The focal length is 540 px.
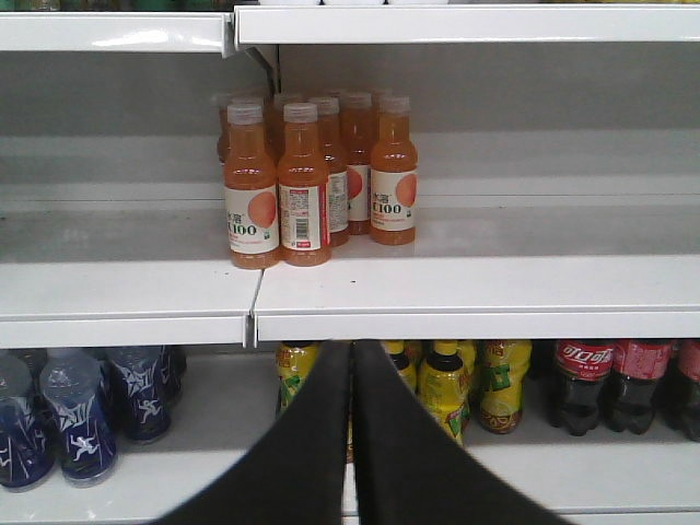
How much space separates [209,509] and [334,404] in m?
0.031

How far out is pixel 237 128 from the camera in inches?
24.57

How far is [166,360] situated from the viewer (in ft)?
2.754

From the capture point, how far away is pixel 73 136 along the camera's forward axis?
2.772ft

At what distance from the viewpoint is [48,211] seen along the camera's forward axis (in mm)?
877

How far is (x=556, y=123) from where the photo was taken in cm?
85.2

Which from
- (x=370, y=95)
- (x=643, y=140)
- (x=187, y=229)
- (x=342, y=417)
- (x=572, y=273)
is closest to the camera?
(x=342, y=417)

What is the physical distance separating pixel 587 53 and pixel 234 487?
890 mm

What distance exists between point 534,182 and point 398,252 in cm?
30.6

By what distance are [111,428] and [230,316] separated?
33.3 centimetres

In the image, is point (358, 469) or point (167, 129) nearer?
point (358, 469)

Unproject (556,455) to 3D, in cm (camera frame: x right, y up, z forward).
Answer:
(30.1, -30.4, 79.0)

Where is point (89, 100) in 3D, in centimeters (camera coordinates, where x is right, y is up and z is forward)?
(-39.0, 22.0, 82.5)

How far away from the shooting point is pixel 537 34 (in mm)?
468

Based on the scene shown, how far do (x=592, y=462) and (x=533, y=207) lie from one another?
39.1 cm

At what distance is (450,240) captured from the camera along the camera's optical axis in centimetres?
76.5

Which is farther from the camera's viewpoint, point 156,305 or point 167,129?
point 167,129

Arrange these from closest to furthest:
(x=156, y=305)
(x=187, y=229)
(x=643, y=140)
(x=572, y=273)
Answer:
(x=156, y=305) < (x=572, y=273) < (x=187, y=229) < (x=643, y=140)

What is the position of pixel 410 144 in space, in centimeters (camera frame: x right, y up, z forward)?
(8.3, 13.4, 72.0)

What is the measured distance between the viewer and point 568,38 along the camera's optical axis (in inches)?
18.56

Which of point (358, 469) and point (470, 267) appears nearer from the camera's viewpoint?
point (358, 469)

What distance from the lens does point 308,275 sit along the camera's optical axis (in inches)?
26.17

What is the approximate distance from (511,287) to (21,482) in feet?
2.249
